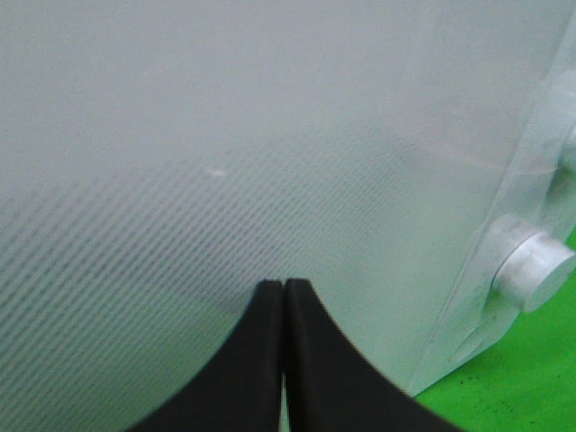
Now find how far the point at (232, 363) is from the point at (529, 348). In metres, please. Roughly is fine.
Best guess: 0.30 m.
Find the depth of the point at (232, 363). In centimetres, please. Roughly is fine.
8 cm or so.
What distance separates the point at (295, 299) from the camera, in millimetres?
I'd say 104 mm.
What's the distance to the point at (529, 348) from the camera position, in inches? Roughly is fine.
The depth is 13 in.
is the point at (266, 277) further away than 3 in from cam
Yes
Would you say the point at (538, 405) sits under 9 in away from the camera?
No
